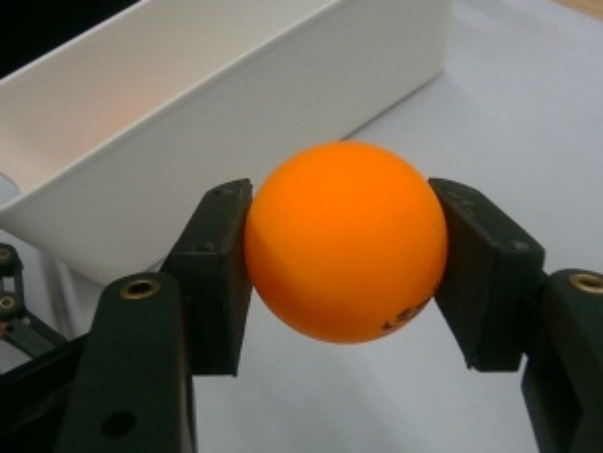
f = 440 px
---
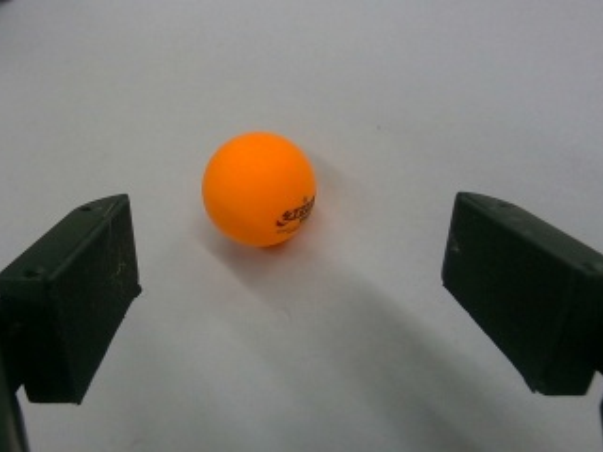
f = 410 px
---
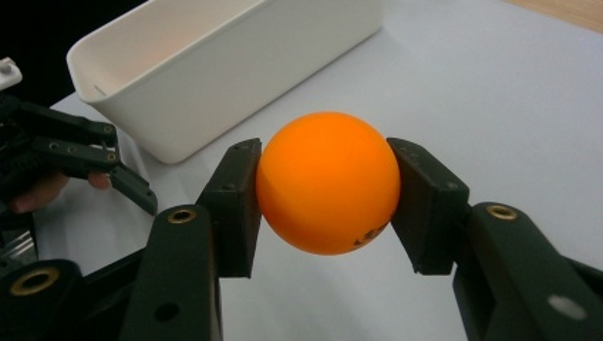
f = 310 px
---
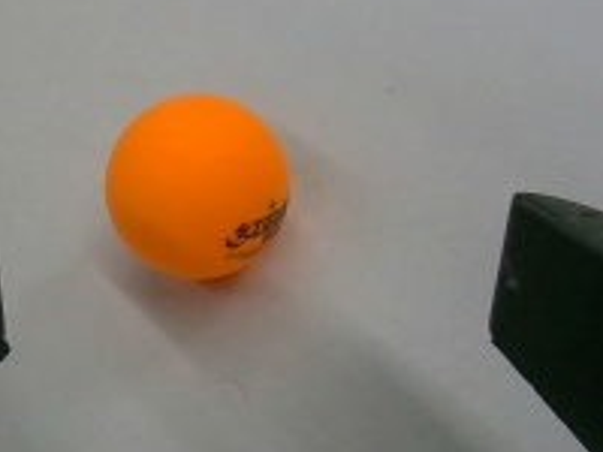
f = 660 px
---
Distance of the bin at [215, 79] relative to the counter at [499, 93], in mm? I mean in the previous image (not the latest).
Somewhere around 232 mm.
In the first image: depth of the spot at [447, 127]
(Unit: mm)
274 mm, roughly.
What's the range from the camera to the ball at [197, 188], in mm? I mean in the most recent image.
123 mm, roughly.
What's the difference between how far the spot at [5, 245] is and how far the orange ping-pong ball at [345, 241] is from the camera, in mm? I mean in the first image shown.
116 mm, approximately.
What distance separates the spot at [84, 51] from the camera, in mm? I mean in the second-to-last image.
Roughly 261 mm from the viewpoint.
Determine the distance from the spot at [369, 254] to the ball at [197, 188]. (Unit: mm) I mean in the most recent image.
~47 mm
